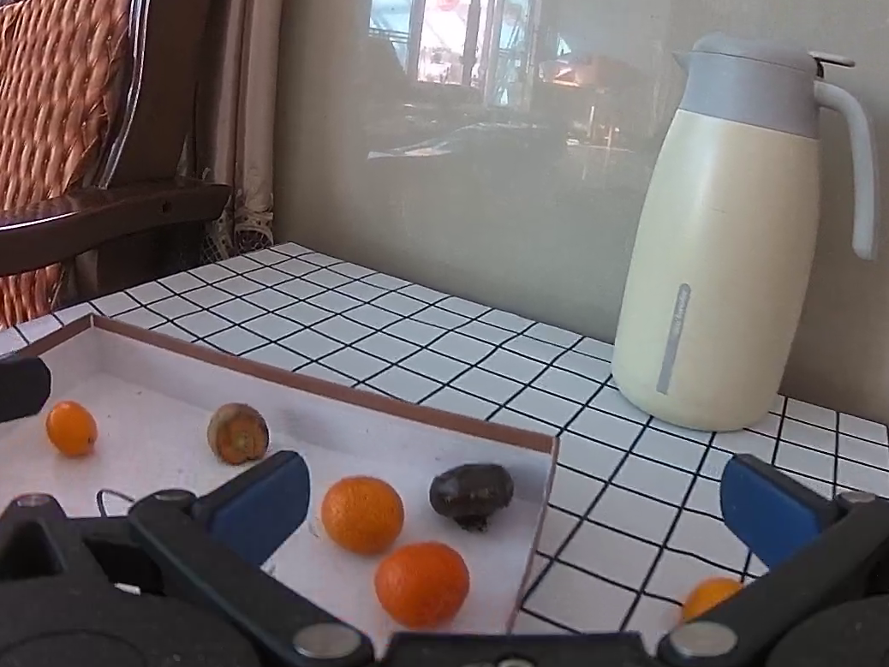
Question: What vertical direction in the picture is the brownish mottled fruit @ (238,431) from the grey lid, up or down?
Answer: down

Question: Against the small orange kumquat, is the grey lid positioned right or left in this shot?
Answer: right

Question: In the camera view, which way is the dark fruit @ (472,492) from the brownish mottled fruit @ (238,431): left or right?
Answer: right

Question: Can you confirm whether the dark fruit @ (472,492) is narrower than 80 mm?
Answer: Yes

